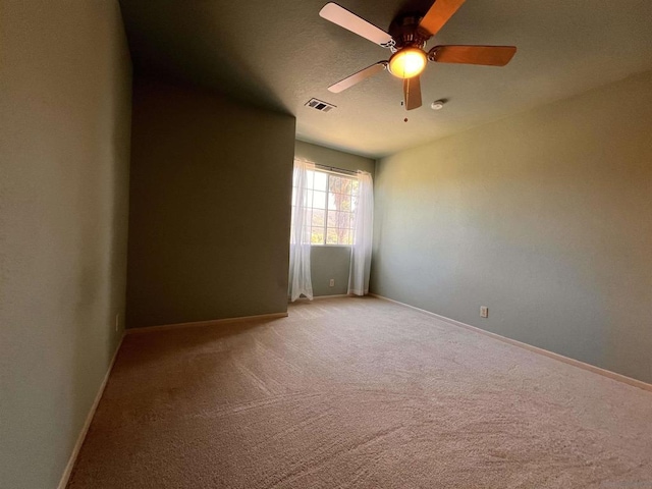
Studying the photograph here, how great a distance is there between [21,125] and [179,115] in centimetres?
236

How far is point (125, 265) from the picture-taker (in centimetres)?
253

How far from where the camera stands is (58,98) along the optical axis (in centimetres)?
96

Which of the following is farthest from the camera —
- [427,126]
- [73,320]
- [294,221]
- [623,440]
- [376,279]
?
[376,279]

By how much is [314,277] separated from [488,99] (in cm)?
320

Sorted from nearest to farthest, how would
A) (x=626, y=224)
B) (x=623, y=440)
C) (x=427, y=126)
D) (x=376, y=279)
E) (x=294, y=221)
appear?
1. (x=623, y=440)
2. (x=626, y=224)
3. (x=427, y=126)
4. (x=294, y=221)
5. (x=376, y=279)

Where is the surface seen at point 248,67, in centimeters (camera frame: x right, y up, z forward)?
(-68, 155, 238)

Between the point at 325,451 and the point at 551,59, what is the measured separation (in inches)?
120

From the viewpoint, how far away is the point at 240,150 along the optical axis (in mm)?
3086

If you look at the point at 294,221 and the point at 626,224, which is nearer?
the point at 626,224

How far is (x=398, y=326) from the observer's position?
3252 mm

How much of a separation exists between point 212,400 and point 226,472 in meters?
0.55

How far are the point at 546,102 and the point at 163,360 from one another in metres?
4.20

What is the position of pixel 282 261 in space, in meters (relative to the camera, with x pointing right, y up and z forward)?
(-0.54, -0.21, 3.39)

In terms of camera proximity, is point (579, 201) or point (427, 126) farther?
point (427, 126)

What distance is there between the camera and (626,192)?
7.33 ft

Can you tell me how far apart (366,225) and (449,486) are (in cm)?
385

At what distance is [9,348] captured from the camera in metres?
0.71

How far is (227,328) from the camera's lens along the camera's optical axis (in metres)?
2.90

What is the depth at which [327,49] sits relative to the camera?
6.84 feet

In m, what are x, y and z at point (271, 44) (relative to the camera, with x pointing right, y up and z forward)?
(-0.41, 1.51, 2.04)

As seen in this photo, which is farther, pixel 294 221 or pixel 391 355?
pixel 294 221

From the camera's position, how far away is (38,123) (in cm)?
82
